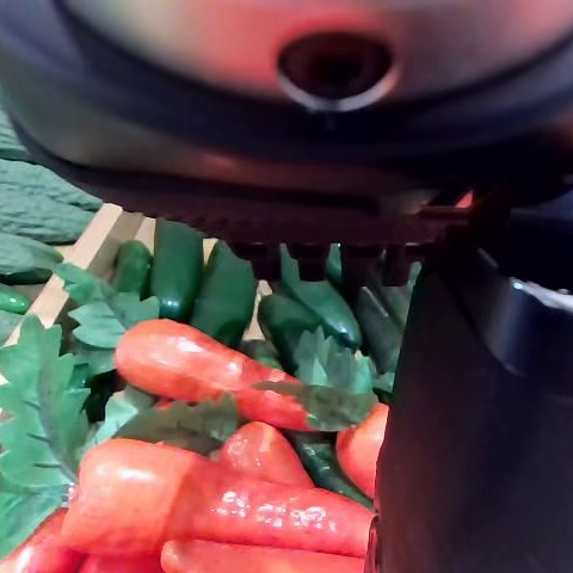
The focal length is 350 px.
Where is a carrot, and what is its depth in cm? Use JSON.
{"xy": [143, 494], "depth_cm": 13.8}
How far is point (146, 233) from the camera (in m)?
0.327
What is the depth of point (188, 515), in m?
0.142
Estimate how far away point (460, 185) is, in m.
0.050
